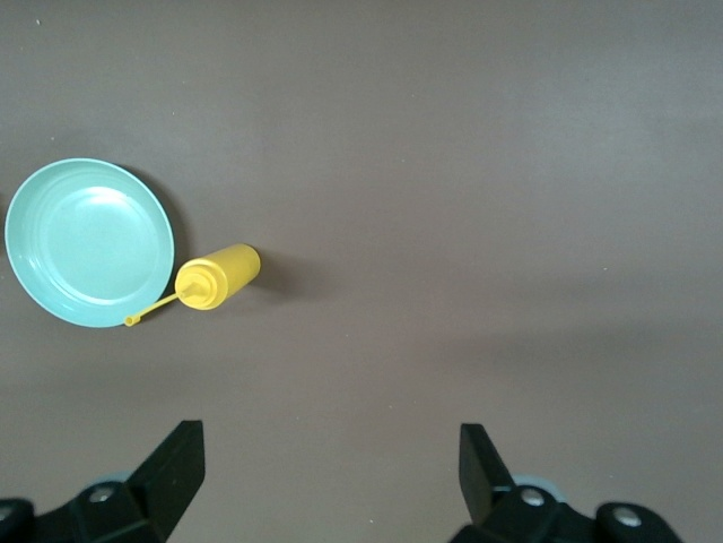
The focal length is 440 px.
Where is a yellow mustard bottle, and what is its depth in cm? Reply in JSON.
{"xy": [217, 277], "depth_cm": 38.6}
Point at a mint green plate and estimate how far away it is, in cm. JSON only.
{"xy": [88, 242], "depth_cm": 52.7}
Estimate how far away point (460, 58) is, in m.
0.489
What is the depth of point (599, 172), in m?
0.508
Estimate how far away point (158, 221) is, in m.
0.512
